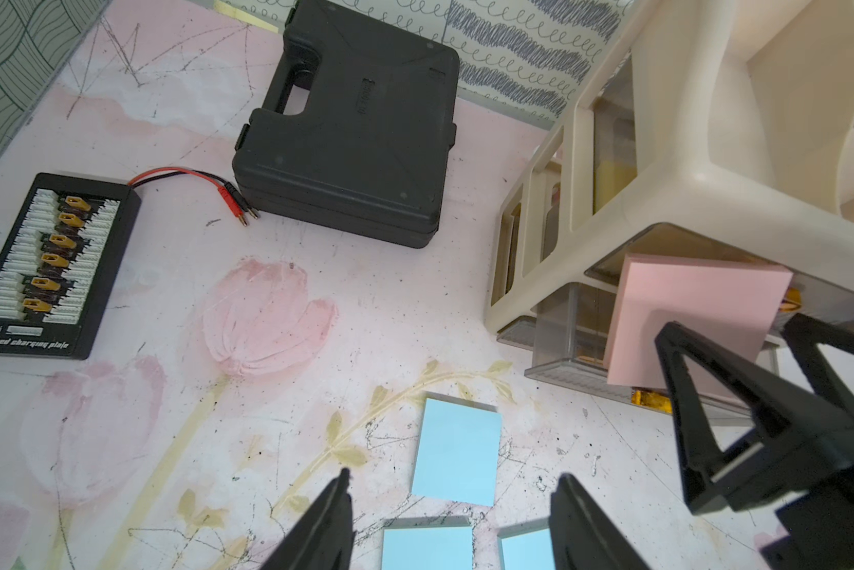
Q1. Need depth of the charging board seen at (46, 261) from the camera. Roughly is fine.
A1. ~27 centimeters

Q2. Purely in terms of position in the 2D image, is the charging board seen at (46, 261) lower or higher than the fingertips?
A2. higher

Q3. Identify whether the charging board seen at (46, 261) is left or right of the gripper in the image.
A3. left

